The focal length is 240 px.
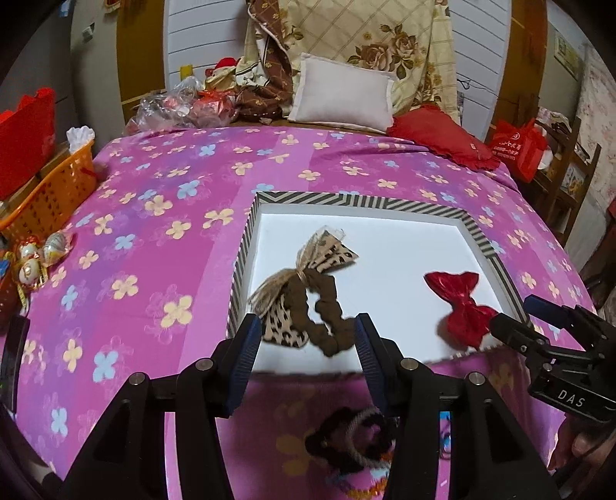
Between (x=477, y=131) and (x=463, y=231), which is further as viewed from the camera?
(x=477, y=131)

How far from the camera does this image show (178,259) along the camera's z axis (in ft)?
0.843

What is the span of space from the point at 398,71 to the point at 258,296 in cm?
111.3

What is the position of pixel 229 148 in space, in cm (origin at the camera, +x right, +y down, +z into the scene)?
(-18.2, -25.4, 48.6)

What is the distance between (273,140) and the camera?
526 mm

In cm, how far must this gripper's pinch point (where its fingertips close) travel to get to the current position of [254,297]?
7.5

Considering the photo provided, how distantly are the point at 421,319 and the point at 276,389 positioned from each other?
16.0 cm

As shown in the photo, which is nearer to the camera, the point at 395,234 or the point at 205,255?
the point at 205,255

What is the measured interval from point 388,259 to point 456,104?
0.986m

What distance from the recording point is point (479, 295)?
0.814ft

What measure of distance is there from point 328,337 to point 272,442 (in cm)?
10.0

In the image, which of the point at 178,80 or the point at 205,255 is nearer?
the point at 205,255

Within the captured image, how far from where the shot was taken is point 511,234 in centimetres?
35.9

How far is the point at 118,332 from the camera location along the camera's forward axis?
0.182 m

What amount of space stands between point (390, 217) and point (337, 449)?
0.984ft

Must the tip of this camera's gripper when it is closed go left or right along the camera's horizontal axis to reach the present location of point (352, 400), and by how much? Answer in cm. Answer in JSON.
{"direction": "right", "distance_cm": 3.7}

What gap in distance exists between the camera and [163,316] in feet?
0.670

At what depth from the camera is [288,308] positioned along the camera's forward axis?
195mm

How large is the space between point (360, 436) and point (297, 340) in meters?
0.097

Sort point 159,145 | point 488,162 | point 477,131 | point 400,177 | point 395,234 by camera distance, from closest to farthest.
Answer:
point 395,234, point 400,177, point 159,145, point 488,162, point 477,131

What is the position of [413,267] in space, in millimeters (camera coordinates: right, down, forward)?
(130, 11, 273)

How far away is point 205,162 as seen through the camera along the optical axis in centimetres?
43.2

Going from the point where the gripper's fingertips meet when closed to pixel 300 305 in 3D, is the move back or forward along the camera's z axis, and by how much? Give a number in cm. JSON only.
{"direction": "forward", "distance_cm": 6.2}

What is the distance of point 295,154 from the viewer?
0.456 meters

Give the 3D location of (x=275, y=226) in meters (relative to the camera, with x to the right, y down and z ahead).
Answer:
(-0.042, -0.041, 0.302)

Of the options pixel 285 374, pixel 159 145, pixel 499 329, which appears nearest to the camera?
pixel 499 329

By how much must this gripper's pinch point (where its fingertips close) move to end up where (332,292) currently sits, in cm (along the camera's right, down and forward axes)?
(2.3, -0.3, 8.5)
